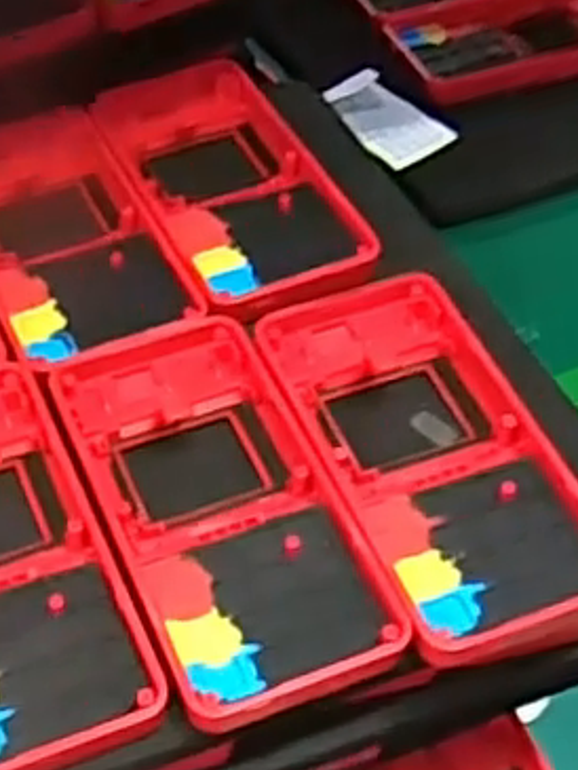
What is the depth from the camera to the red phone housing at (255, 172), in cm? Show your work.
Edge pixels: (171, 73), (305, 297)
Physical size parallel to the image plane ≈ 9.1 cm
Apparent size = sqrt((305 - 171)^2 + (297 - 73)^2) = 261 px
Focal length ≈ 1240 px
Distance = focal length * physical size / apparent size = 1240 * 9.1 / 261 = 43.2 cm
